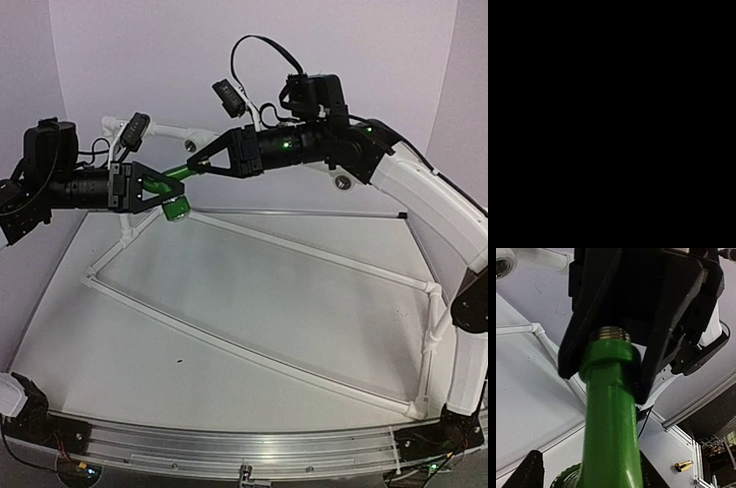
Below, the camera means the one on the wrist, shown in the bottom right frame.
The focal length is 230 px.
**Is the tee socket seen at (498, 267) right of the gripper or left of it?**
For the tee socket seen at (498, 267), it's left.

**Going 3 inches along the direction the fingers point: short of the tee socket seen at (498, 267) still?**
yes

